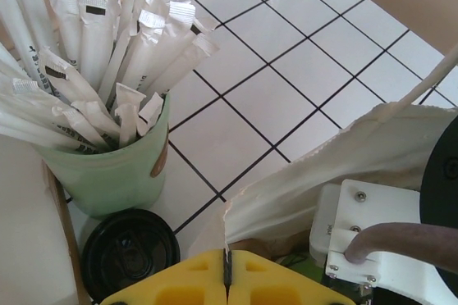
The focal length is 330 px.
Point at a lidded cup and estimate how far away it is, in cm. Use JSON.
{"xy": [130, 252], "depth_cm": 31.1}
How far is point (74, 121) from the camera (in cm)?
15.5
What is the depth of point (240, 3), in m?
0.54
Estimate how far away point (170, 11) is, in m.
0.18
